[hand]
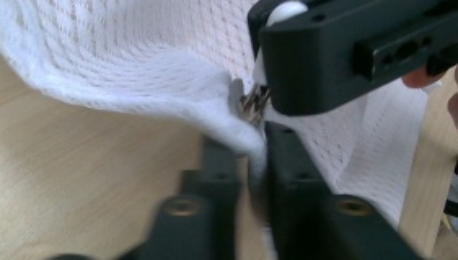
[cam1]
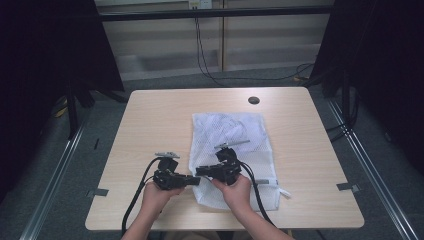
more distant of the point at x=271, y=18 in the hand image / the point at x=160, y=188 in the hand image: the point at x=160, y=188 in the hand image
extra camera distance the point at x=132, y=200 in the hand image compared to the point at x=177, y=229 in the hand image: 6.4 cm
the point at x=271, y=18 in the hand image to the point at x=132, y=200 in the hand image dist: 8.3 cm
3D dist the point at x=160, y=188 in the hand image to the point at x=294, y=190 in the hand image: 7.5 cm
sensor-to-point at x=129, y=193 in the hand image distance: 12.8 cm
